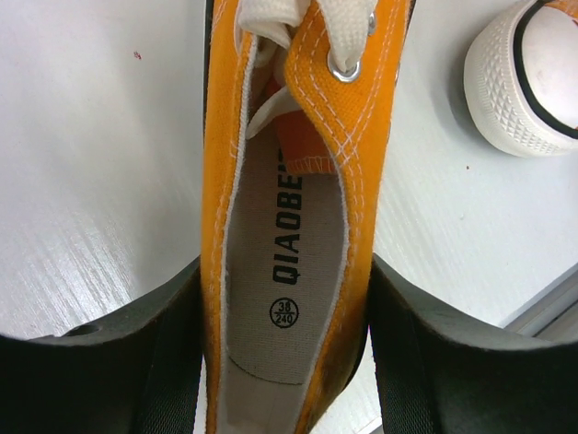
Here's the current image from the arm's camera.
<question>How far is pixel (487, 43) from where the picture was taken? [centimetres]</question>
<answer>The camera is 17.9 centimetres from pixel (487, 43).</answer>
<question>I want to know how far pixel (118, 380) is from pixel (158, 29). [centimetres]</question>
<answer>approx 14.5 centimetres</answer>
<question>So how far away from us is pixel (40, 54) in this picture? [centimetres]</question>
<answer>Roughly 14.2 centimetres from the viewpoint.</answer>
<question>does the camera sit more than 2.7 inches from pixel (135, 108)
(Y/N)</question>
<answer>Y</answer>
